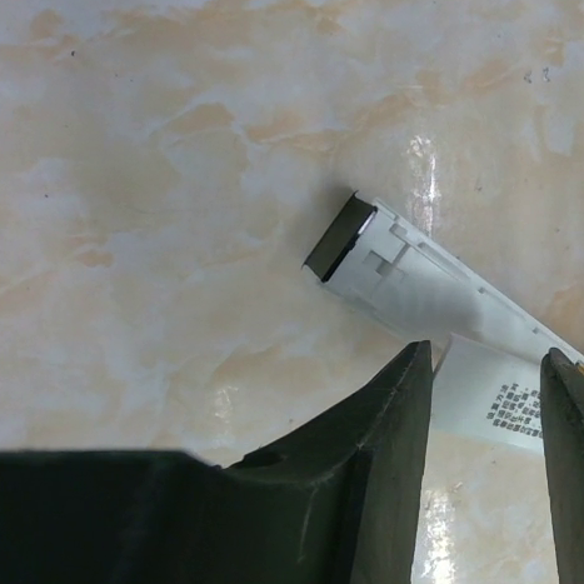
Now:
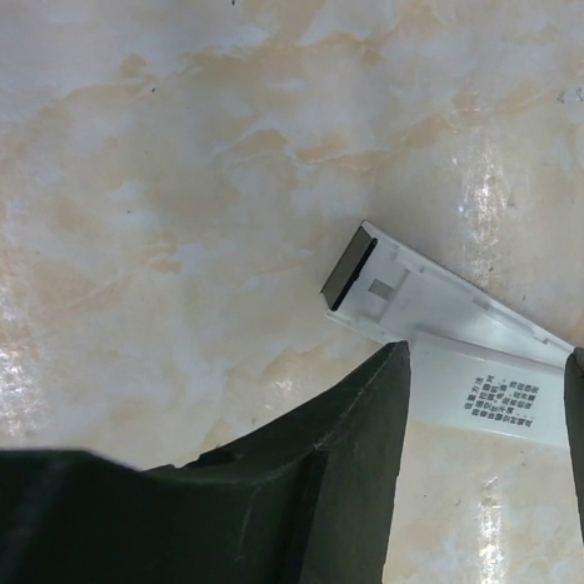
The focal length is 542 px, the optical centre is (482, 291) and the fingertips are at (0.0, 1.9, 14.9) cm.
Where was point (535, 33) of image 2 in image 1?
[501, 7]
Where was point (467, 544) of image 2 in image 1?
[439, 548]
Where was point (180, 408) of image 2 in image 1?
[114, 420]
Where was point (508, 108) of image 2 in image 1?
[474, 86]
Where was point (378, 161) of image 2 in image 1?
[337, 141]
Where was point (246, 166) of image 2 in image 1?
[188, 145]
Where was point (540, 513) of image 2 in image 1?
[512, 512]
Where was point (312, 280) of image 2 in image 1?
[268, 269]
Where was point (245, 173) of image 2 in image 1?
[187, 152]
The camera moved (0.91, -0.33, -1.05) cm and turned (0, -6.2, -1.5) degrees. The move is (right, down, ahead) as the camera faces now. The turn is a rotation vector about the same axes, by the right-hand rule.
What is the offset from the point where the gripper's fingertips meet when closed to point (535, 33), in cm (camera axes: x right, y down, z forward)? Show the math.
Same point in image 1: (501, 7)
Lens distortion: small
Without the rotation = (501, 7) rotated by (0, 6.2, 1.5) degrees = (568, 5)
Parallax in x = 568 - 535 = 33 px
Pixels from centre = 568 - 482 = 86 px
Depth = (focal length * move right - pixels from centre * move ahead) / parallax = (542 * 0.91 - 86 * (-1.05)) / 33 = (493.22 - (-90.3)) / 33 = 583.52 / 33 = 17.7 cm
Right of the camera = (x - centre x) * depth / focal length = (535 - 482) * 17.7 / 542 = 1.7 cm
Down from the camera = (y - centre y) * depth / focal length = (33 - 291) * 17.7 / 542 = -8.4 cm
Offset = (right, down, depth) - fingertips = (1.7, -8.4, 17.7) - (0.0, 1.9, 14.9) = (1.7, -10.3, 2.8) cm
Would closing now pinch that exact spot? no
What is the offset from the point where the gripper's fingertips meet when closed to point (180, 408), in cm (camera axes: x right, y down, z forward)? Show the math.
Same point in image 1: (114, 420)
Lens distortion: small
Without the rotation = (114, 420) rotated by (0, 6.2, 1.5) degrees = (191, 403)
Parallax in x = 191 - 180 = 11 px
Pixels from centre = 191 - 482 = -291 px
Depth = (focal length * move right - pixels from centre * move ahead) / parallax = (542 * 0.91 - (-291) * (-1.05)) / 11 = (493.22 - 305.55) / 11 = 187.67 / 11 = 17.1 cm
Right of the camera = (x - centre x) * depth / focal length = (180 - 482) * 17.1 / 542 = -9.5 cm
Down from the camera = (y - centre y) * depth / focal length = (408 - 291) * 17.1 / 542 = 3.7 cm
Offset = (right, down, depth) - fingertips = (-9.5, 3.7, 17.1) - (0.0, 1.9, 14.9) = (-9.5, 1.8, 2.2) cm
Would closing now pinch that exact spot? no
